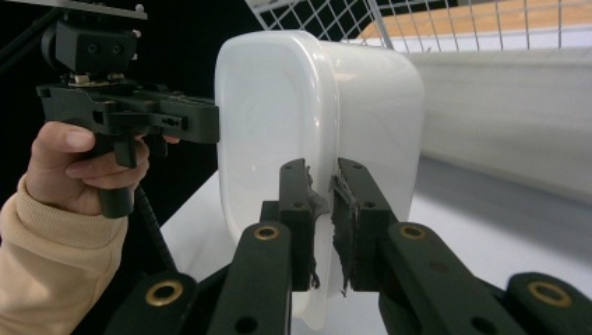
Q: Let me know the depth of the point at (302, 62).
A: 114 mm
Q: depth from camera for the point at (39, 60)
A: 858 mm
Q: Is it the point at (563, 129) or the point at (320, 90) that's farther from the camera?
A: The point at (563, 129)
Q: Need depth of the point at (306, 237) from the camera.
A: 77 mm
Q: Depth reading at the point at (567, 157)?
A: 234 mm
Q: Need depth of the point at (119, 16) from the camera.
A: 238 mm
